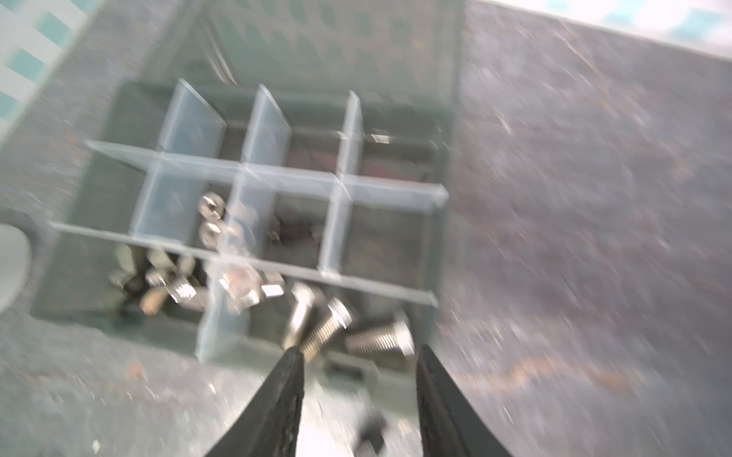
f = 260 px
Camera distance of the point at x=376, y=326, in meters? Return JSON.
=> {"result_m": 0.204}
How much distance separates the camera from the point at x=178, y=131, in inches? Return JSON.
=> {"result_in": 8.3}
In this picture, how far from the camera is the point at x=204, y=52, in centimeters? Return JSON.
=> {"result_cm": 27.8}
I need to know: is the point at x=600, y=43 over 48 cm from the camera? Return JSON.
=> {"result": false}
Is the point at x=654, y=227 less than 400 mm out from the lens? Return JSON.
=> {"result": true}
